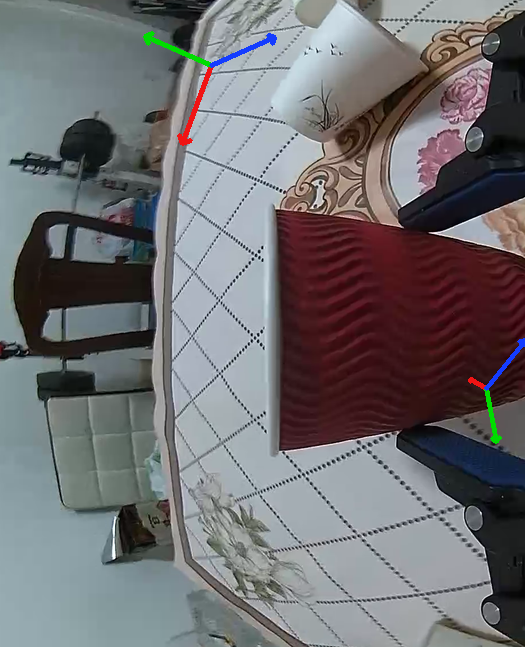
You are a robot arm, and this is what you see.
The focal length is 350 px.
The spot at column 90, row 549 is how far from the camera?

About 79.6 centimetres

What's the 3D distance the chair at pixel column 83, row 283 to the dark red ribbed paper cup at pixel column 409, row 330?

About 104.8 centimetres

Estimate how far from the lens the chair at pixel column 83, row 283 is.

About 95.1 centimetres

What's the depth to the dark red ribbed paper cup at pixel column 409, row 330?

About 8.2 centimetres

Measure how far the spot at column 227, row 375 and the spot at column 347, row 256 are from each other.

About 25.9 centimetres

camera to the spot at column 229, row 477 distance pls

About 33.0 centimetres

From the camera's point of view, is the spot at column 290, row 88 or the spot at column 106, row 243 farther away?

The spot at column 106, row 243

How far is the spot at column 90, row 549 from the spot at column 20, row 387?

About 123.3 centimetres

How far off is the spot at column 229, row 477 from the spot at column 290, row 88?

About 33.9 centimetres

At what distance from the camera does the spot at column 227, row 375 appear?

About 32.9 centimetres

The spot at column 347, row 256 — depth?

About 8.4 centimetres

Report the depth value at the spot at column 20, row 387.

About 163.6 centimetres

